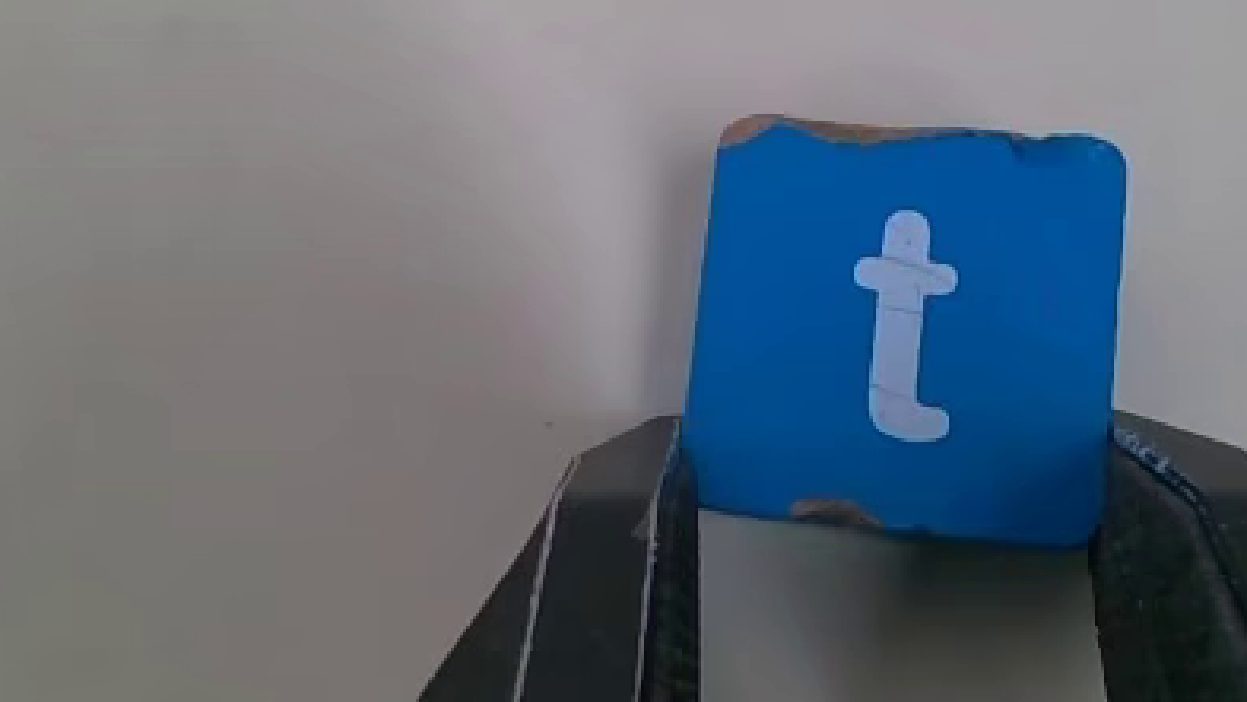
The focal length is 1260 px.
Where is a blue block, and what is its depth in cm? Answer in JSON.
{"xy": [912, 290], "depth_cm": 9.8}
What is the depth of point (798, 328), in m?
0.098
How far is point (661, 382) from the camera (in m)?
0.107
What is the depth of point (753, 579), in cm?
10.2
